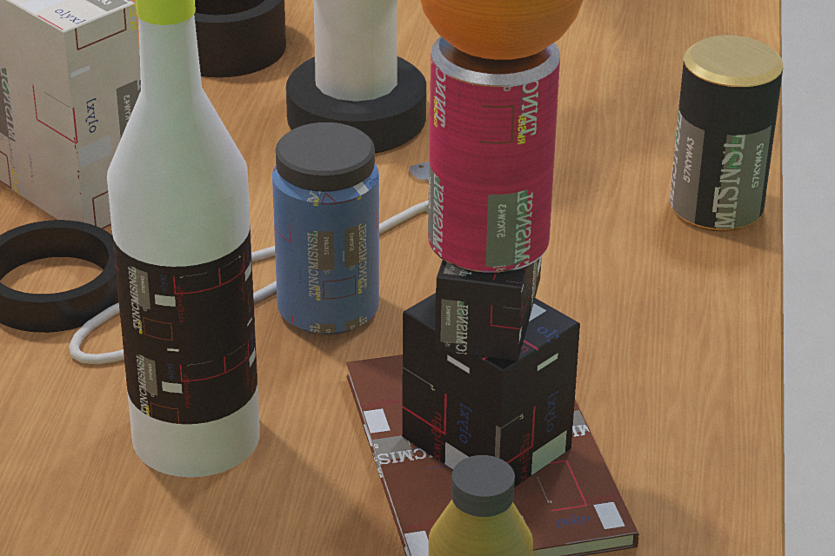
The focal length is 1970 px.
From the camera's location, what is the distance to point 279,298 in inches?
49.76

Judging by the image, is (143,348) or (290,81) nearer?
(143,348)

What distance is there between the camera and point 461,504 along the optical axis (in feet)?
3.081

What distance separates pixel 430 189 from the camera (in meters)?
1.046

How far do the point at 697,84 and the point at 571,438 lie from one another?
0.287 m

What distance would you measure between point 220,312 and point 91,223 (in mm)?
288

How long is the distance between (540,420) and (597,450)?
57 mm

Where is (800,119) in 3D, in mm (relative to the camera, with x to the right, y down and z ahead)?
(565, -234, 2910)

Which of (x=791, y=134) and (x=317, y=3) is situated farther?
(x=791, y=134)

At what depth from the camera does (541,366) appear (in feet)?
3.582

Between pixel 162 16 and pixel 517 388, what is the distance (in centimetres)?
28.0

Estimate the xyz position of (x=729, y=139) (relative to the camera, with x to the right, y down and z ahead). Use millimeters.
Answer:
(208, -93, 1317)

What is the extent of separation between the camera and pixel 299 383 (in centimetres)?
122.2

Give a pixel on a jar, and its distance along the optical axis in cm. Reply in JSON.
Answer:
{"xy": [326, 228], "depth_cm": 120.8}

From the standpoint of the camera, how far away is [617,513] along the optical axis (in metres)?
1.111

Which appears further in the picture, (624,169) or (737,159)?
(624,169)

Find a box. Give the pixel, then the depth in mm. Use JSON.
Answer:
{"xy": [491, 393], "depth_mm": 1081}

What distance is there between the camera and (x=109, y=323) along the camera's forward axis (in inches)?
50.03

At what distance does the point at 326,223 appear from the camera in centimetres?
120.7
